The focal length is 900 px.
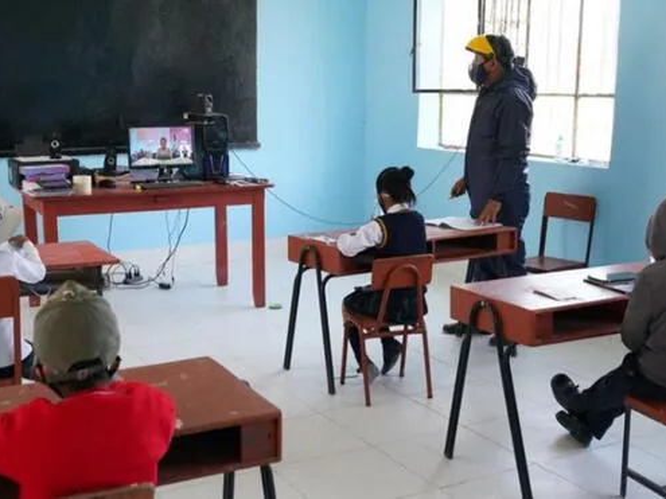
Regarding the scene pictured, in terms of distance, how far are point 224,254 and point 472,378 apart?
2443 mm

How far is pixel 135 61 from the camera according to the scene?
266 inches

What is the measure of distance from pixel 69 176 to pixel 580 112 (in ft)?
10.7

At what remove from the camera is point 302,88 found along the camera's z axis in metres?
7.68

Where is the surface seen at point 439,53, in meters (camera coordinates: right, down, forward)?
(0.85, -1.57, 7.21)

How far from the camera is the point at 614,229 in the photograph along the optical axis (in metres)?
5.50

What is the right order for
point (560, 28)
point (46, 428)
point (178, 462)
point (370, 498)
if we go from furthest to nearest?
point (560, 28) → point (370, 498) → point (178, 462) → point (46, 428)

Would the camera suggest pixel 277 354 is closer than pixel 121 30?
Yes

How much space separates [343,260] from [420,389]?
28.0 inches

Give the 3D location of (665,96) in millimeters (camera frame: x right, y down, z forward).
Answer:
(1894, -874, 5115)

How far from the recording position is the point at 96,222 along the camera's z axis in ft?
22.7

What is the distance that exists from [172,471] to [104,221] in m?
5.13

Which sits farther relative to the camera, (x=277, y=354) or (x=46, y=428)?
(x=277, y=354)

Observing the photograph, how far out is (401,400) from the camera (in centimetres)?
401

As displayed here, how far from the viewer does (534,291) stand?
3239 mm

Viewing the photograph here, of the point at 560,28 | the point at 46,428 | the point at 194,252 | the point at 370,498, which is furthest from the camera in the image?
the point at 194,252

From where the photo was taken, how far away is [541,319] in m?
3.06

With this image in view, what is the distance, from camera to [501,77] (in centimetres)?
481

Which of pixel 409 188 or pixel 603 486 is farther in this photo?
pixel 409 188

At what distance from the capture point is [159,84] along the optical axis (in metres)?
6.87

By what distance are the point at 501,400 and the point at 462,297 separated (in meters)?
0.97

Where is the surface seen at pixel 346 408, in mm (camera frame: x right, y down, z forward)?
(58, 688, 3904)

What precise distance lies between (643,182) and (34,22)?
13.9 ft
